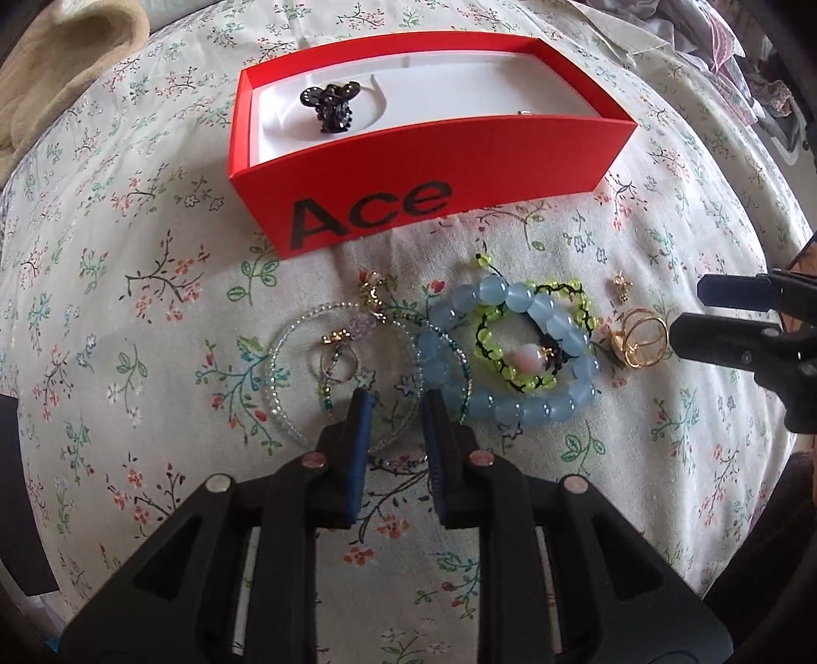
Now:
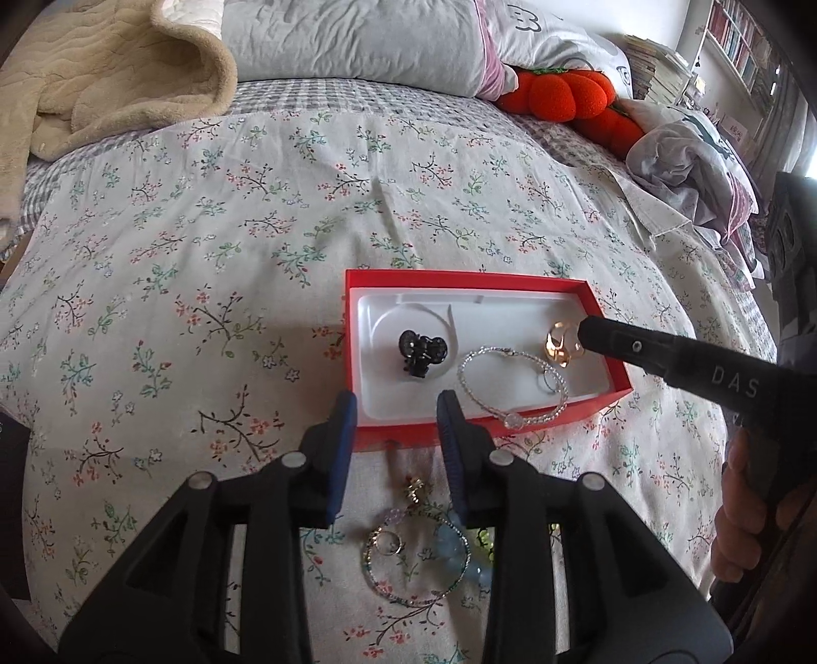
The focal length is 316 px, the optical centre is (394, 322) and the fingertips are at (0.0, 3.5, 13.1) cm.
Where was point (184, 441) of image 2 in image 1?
[113, 311]
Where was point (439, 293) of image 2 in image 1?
[356, 64]
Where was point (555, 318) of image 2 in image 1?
[513, 77]
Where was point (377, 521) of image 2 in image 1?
[327, 334]
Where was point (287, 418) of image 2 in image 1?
[212, 247]
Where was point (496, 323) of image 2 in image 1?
[433, 80]
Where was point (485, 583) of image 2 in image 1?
[507, 426]
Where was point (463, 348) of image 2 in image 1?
[393, 104]
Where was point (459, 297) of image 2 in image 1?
[381, 63]
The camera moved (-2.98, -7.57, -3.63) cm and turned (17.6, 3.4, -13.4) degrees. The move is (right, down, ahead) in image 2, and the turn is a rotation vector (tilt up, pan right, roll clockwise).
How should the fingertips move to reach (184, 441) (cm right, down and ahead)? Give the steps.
In image 1: (113, 311)
Lens distortion: too large to triangulate
Depth ~ 14.9 cm
Right of the camera ~ -12.7 cm
Down from the camera ~ 7.1 cm
From the fingertips = (right, down, depth) - fingertips = (-12.7, 7.1, 14.9) - (0.0, 3.5, 13.1) = (-12.7, 3.6, 1.8) cm
Would the fingertips close on that exact spot? no
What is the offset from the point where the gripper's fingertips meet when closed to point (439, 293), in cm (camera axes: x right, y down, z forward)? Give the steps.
In image 1: (356, 64)
Lens distortion: too large to triangulate
Depth ~ 19.4 cm
Right of the camera = (x - centre x) * depth / focal length = (439 - 394) * 19.4 / 316 = 2.8 cm
Down from the camera = (y - centre y) * depth / focal length = (293 - 322) * 19.4 / 316 = -1.8 cm
From the fingertips = (right, down, depth) - fingertips = (2.8, -1.8, 19.4) - (0.0, 3.5, 13.1) = (2.8, -5.3, 6.3) cm
Would the fingertips close on that exact spot? no
